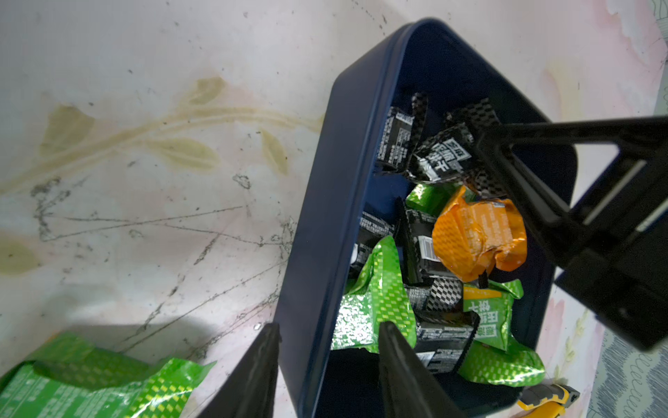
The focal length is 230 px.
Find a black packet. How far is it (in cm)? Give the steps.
Position in the image: (446, 330)
Edges: (447, 312), (447, 372)
Size in pixels = 372 - 312 = 60 px
Actual size ≈ 4.4 cm
Depth = focal length * actual size / size in pixels = 230 * 4.4 / 60 = 16.9 cm
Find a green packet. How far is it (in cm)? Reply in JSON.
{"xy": [374, 302], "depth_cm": 13.5}
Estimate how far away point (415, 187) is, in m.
0.174
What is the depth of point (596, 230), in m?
0.093
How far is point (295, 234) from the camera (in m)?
0.145
